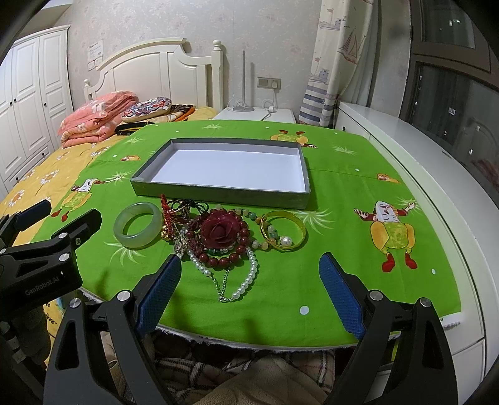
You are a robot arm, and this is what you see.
1. Looking at a transparency of this image from the side where it reads correctly, is the white headboard near (156, 68) to the left or right?
Options: left | right
left
2. Would swinging the camera left bring the white headboard near (156, 68) closer to the middle of the image?
Options: yes | no
yes
